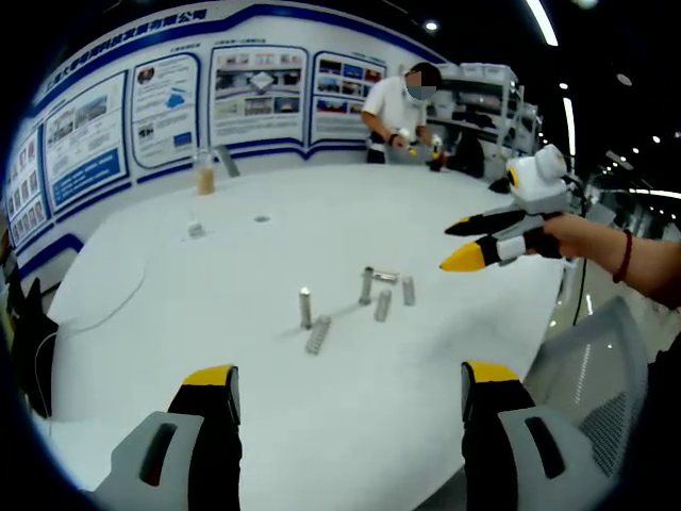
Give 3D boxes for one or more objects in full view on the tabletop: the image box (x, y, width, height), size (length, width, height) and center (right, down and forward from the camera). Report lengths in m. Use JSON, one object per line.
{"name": "silver metal cylinder", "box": [299, 287, 14, 43], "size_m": [0.013, 0.008, 0.057], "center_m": [-0.041, 0.067, 0.259]}

